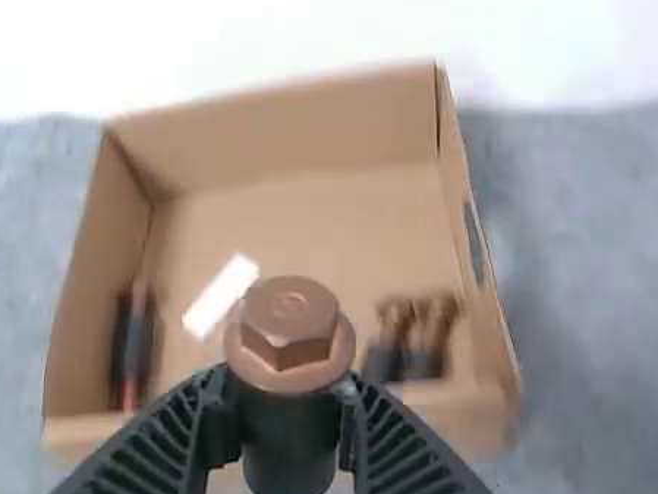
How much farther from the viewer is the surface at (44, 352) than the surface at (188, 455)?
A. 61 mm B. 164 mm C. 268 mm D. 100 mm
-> C. 268 mm
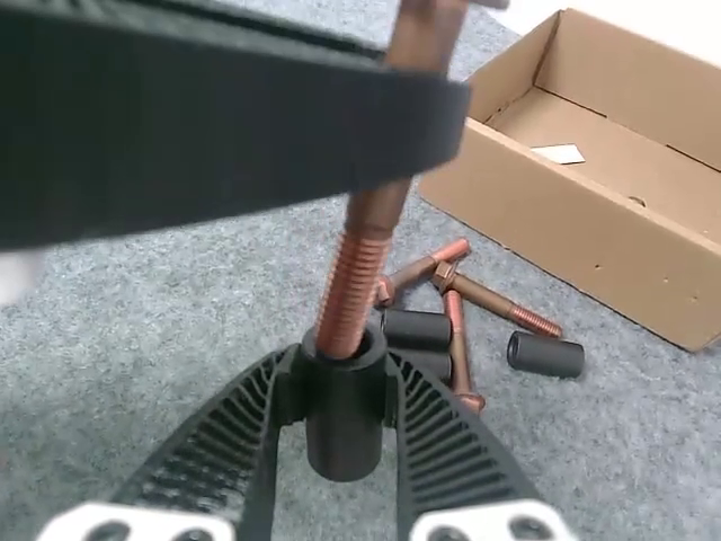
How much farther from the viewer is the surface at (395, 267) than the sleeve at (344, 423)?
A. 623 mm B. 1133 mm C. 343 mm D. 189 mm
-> D. 189 mm
